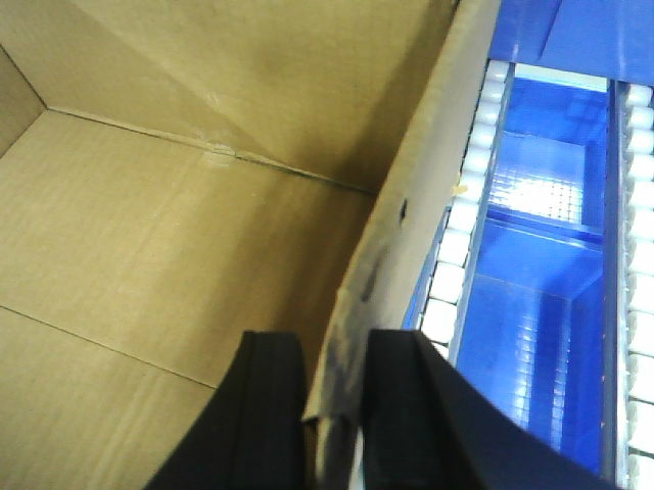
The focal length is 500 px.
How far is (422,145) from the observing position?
115 millimetres

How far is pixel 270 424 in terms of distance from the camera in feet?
0.260

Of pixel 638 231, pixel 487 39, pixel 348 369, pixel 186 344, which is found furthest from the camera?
pixel 638 231

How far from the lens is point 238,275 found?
315mm

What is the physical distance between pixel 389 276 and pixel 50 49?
12.14 inches

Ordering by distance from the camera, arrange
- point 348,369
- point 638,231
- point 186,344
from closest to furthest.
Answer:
point 348,369
point 186,344
point 638,231

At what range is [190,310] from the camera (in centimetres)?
30.4

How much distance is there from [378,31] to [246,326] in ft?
0.577

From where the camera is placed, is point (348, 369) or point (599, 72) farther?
point (599, 72)

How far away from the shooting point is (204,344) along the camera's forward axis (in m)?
0.293

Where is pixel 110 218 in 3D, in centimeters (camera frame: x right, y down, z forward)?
(-14.4, -0.6, 34.2)

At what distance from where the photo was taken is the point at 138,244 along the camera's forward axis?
0.329m

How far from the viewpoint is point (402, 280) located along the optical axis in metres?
0.178

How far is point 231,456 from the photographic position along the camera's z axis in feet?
0.232

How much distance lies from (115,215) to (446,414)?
0.312 metres

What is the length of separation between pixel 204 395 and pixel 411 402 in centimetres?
21.6

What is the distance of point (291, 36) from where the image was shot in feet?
0.829

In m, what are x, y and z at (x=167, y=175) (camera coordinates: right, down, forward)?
(-0.111, -0.037, 0.356)

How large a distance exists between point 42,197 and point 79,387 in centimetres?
14.5

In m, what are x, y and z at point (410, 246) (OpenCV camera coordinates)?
(0.027, 0.006, 0.163)

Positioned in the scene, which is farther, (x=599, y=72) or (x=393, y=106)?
(x=599, y=72)

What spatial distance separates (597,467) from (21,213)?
0.420m

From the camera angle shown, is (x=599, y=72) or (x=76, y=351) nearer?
(x=76, y=351)
